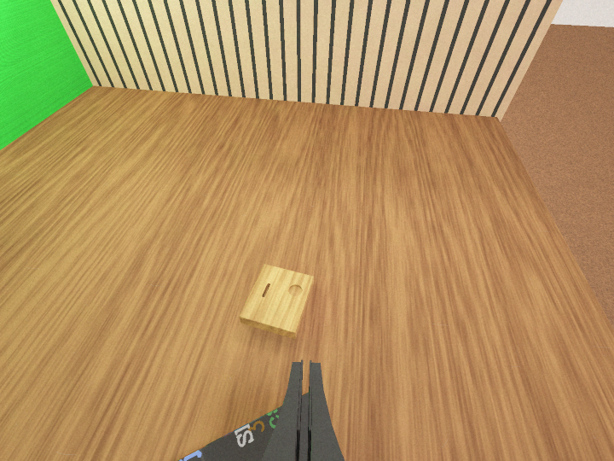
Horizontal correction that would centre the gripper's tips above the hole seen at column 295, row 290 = 0.168 metres
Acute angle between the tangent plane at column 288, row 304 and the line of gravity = 90 deg
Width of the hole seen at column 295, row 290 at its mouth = 0.017 metres
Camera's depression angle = 48 deg
